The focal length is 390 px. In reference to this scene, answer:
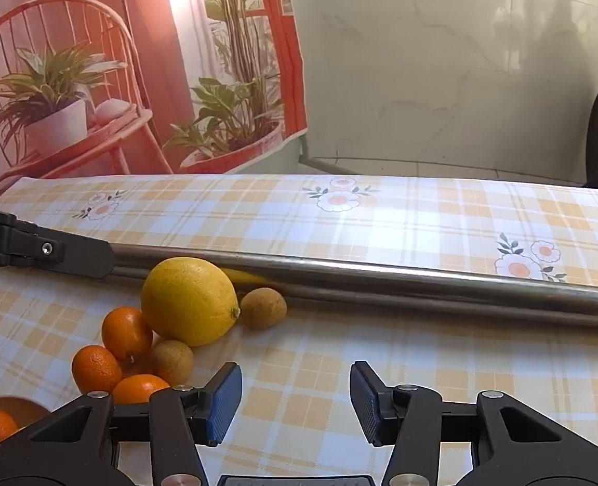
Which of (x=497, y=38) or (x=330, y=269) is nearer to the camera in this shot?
(x=330, y=269)

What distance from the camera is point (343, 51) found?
114.8 cm

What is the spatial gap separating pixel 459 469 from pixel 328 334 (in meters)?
0.12

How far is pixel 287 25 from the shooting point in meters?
0.98

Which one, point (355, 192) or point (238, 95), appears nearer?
point (355, 192)

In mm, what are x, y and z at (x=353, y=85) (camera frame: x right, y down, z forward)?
(180, -528, 1215)

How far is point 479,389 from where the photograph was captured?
0.627 ft

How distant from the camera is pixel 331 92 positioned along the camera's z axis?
1244mm

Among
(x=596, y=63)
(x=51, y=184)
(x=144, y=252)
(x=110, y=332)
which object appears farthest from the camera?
(x=596, y=63)

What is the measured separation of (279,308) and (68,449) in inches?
7.31

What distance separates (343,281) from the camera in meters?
0.24

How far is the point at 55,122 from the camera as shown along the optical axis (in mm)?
655

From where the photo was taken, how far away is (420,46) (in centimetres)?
107.9

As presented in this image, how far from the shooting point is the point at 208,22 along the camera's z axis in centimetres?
81.8

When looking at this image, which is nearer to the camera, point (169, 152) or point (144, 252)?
point (144, 252)

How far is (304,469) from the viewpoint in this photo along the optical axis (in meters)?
0.17

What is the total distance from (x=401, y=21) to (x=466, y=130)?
43.0 cm

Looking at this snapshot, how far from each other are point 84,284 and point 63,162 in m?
0.54

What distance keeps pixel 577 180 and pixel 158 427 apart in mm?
1547

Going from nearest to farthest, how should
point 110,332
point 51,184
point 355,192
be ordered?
point 110,332 → point 355,192 → point 51,184

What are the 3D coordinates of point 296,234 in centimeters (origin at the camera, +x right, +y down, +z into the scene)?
(-0.2, -0.7, 32.4)

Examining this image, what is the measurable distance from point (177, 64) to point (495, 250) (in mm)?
814

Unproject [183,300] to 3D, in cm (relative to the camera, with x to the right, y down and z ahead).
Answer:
(-6.7, 3.3, 21.7)
